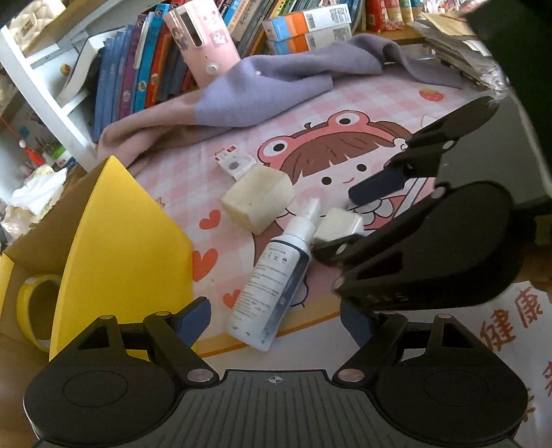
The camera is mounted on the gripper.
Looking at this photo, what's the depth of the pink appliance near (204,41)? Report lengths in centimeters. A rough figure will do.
28cm
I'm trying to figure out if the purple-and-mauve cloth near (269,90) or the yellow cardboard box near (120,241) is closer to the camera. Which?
the yellow cardboard box
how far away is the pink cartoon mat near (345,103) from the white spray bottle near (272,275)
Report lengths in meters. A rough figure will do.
0.26m
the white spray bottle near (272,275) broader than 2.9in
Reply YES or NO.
NO
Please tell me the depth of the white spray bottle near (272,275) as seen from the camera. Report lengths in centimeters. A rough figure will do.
16cm
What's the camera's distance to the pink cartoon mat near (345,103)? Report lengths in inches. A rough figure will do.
12in
